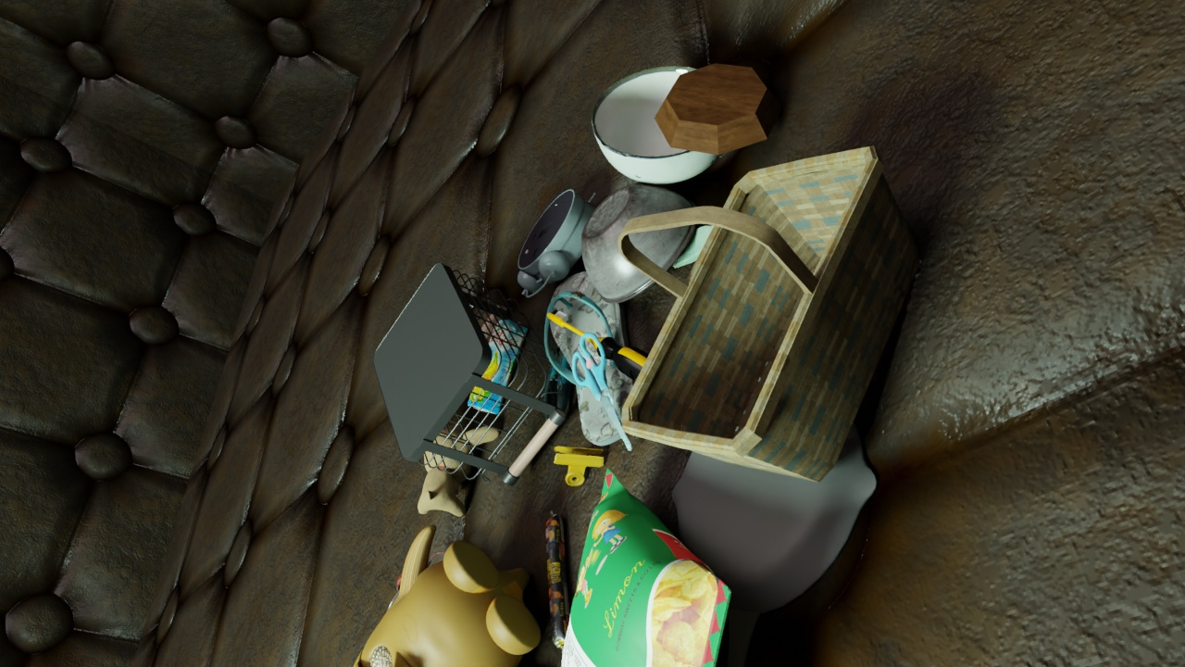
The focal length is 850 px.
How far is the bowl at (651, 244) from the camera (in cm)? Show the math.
Edge pixels: (591, 285), (681, 196)
Physical span across the line of sight: about 13.8 cm
Span in the image = sqrt((681 - 591)^2 + (285 - 196)^2) = 127 px
Depth = focal length * physical span / span in the image = 850 * 13.8 / 127 = 92.4 cm
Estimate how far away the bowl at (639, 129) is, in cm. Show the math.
Edge pixels: (637, 72), (667, 184)
Physical span across the line of sight: about 12.8 cm
Span in the image = sqrt((667 - 637)^2 + (184 - 72)^2) = 116 px
Depth = focal length * physical span / span in the image = 850 * 12.8 / 116 = 93.8 cm
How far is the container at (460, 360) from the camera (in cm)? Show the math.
Edge pixels: (387, 331), (547, 442)
Physical span across the line of sight: about 23.2 cm
Span in the image = sqrt((547 - 387)^2 + (442 - 331)^2) = 195 px
Depth = focal length * physical span / span in the image = 850 * 23.2 / 195 = 101.1 cm
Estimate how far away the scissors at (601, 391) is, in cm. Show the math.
Edge pixels: (578, 334), (609, 444)
Physical span across the line of sight: about 11.7 cm
Span in the image = sqrt((609 - 578)^2 + (444 - 334)^2) = 114 px
Depth = focal length * physical span / span in the image = 850 * 11.7 / 114 = 87.2 cm
